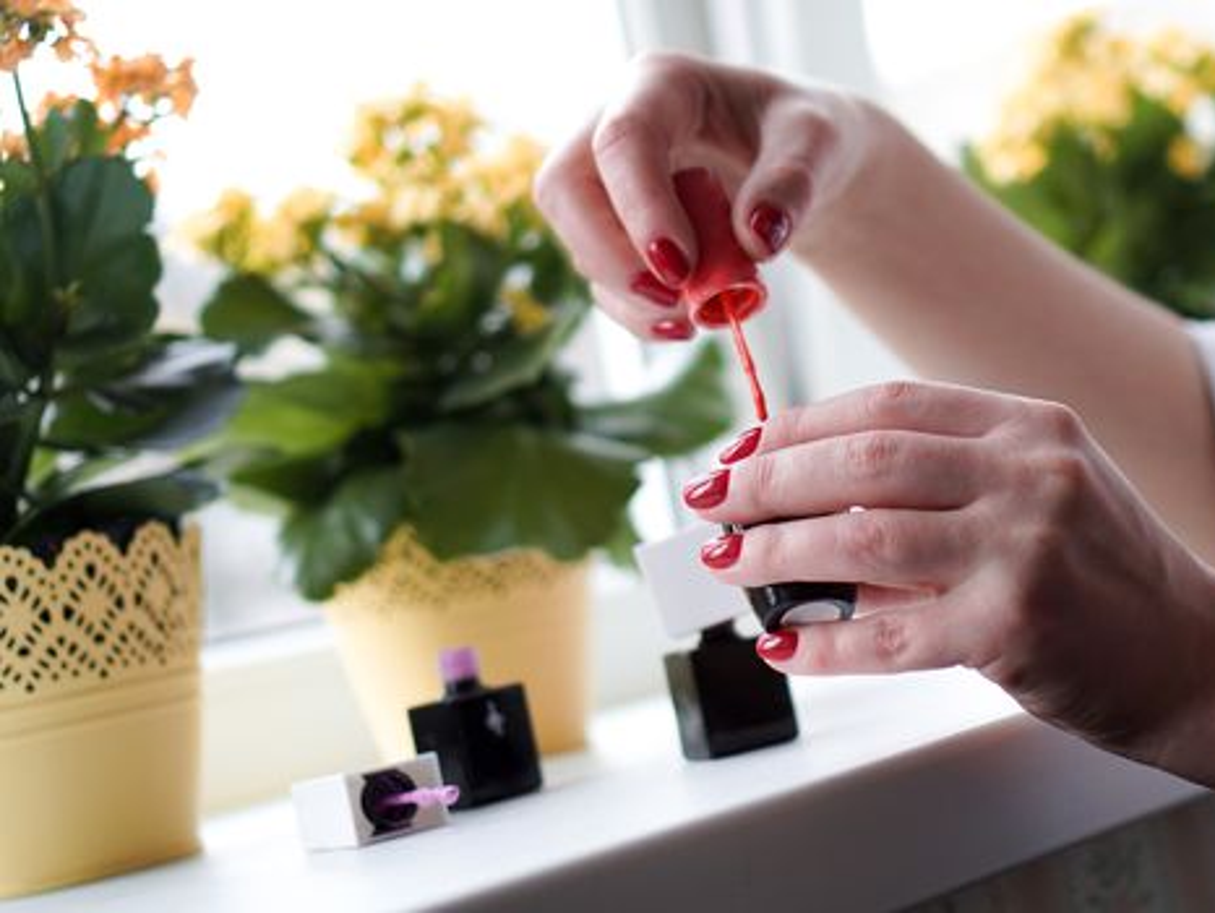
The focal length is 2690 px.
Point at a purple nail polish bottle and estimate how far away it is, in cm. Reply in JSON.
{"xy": [478, 734], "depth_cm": 97.6}
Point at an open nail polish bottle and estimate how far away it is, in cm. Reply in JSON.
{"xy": [718, 658], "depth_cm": 98.6}
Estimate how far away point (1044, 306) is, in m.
1.151
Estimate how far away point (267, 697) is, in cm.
124.2
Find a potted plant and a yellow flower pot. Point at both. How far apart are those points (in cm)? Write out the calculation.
Potted plant: at (434, 413), depth ≈ 114.5 cm
Yellow flower pot: at (465, 616), depth ≈ 113.1 cm
Gap across the image ≈ 8.7 cm
Depth gap = 114.5 − 113.1 = 1.4 cm
Total distance = √(gap across the image² + depth gap²) = √(8.7² + 1.4²) = 8.8 cm
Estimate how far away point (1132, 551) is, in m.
0.802
